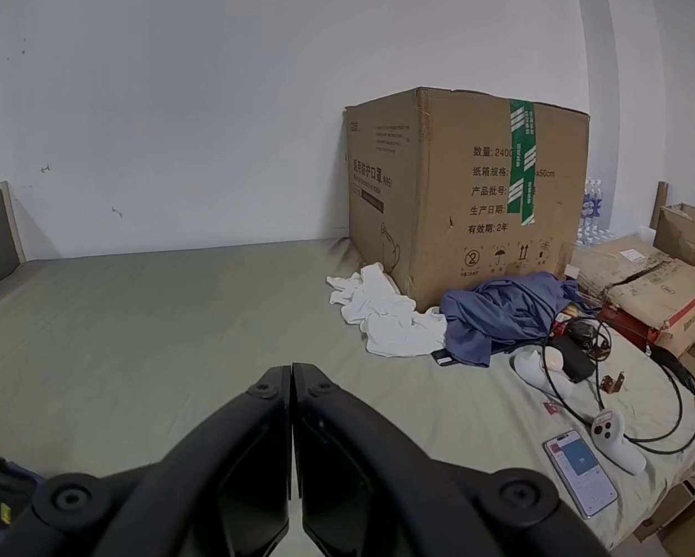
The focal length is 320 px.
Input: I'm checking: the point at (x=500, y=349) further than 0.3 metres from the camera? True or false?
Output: true
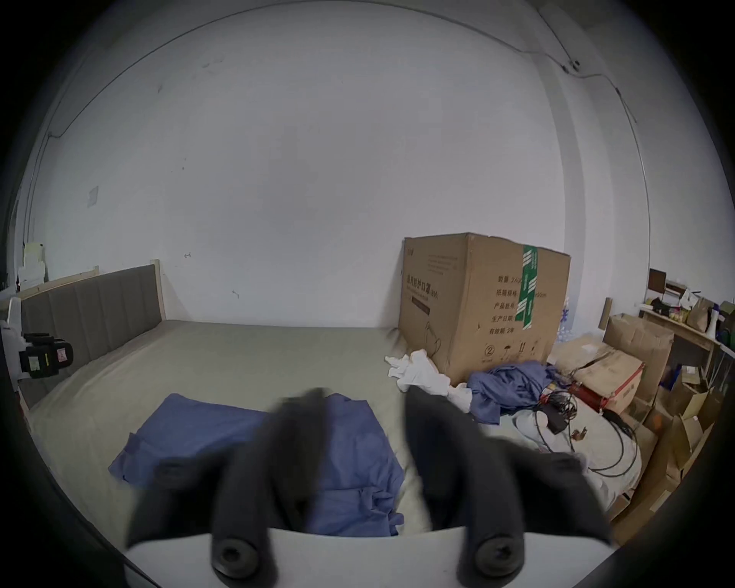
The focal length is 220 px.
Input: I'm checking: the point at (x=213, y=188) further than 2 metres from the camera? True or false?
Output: false
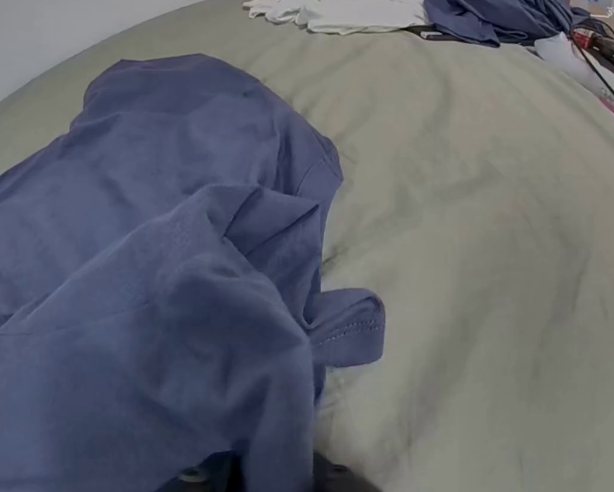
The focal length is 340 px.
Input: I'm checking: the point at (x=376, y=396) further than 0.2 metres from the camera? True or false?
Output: false
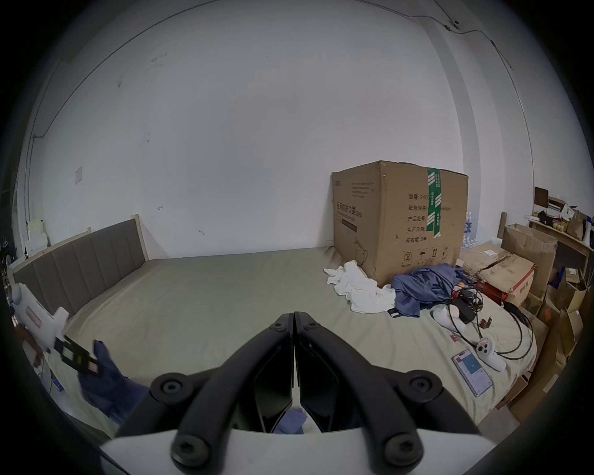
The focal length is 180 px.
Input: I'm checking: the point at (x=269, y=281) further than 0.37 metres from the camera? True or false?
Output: true
